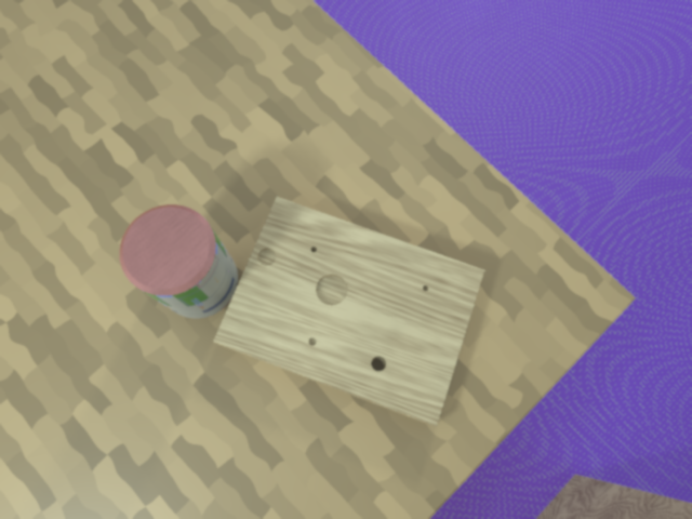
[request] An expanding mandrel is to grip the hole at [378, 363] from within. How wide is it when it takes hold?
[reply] 1.4 centimeters
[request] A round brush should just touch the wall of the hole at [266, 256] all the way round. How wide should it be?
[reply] 1.7 centimeters
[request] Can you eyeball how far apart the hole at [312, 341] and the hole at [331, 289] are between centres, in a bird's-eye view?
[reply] 5.1 centimeters
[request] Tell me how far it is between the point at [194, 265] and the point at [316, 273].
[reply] 12.6 centimeters
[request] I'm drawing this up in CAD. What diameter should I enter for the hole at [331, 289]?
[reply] 2.9 centimeters
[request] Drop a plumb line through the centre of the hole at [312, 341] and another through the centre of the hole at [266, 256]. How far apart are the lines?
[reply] 9.0 centimeters
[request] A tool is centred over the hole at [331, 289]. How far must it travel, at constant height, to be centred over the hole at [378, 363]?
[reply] 7.9 centimeters
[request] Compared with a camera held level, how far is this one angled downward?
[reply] 74 degrees
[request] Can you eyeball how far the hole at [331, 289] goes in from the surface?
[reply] 0.6 centimeters
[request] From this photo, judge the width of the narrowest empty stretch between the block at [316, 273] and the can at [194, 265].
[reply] 0.4 centimeters
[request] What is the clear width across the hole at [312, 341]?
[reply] 0.7 centimeters
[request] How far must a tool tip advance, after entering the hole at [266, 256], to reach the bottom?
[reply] 0.5 centimeters
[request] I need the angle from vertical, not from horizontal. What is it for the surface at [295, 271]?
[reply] 90 degrees
